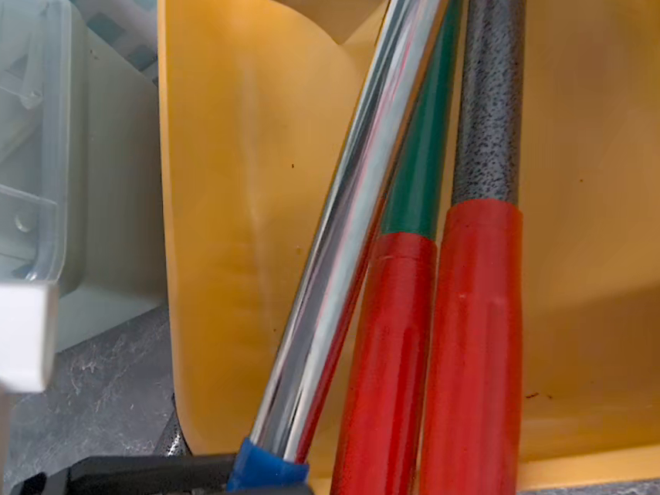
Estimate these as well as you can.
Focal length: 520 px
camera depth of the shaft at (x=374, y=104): 194mm
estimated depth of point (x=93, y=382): 402mm
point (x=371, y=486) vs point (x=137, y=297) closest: point (x=371, y=486)
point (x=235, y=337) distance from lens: 296mm
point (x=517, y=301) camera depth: 182mm
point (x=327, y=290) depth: 180mm
